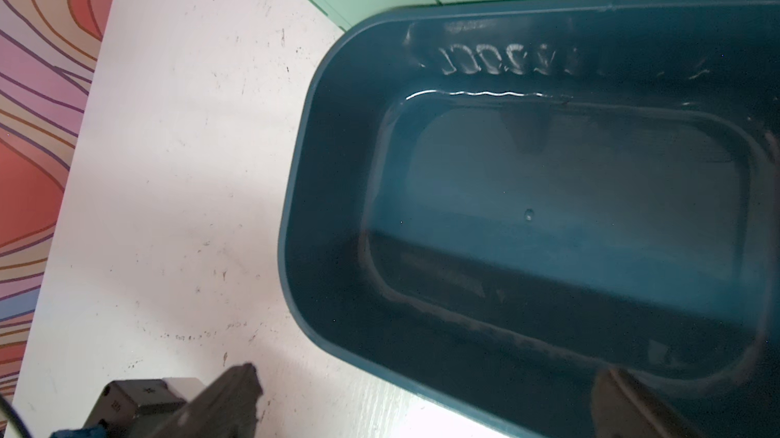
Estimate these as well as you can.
Is the target, the glossy teal plastic tub at pixel (641, 181), left or right of where the fingers are? Answer: With the gripper as reference, the glossy teal plastic tub at pixel (641, 181) sits to the right.
How far ahead of your fingertips is the glossy teal plastic tub at pixel (641, 181), counting only the way the gripper faces? Roughly is fine. Answer: In the gripper's forward direction, the gap from the tips to the glossy teal plastic tub at pixel (641, 181) measures 4 inches.
